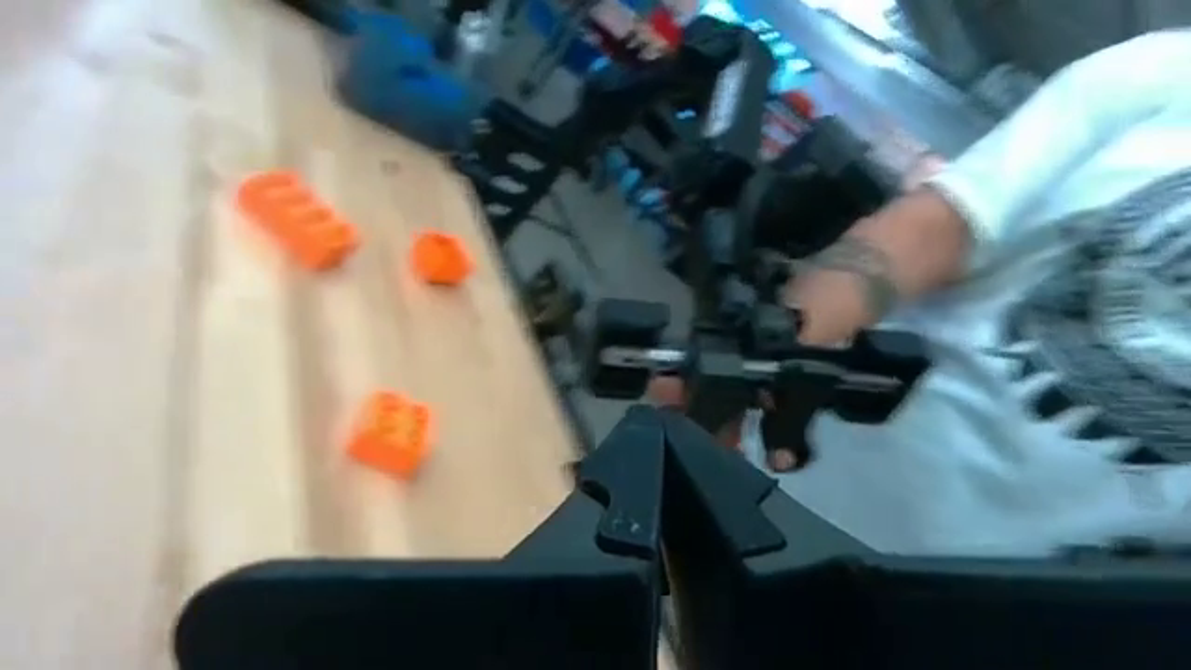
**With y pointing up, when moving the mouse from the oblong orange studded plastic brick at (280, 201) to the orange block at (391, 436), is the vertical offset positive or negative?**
Negative

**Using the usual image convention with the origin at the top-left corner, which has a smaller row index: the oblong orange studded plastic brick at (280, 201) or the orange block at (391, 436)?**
The oblong orange studded plastic brick

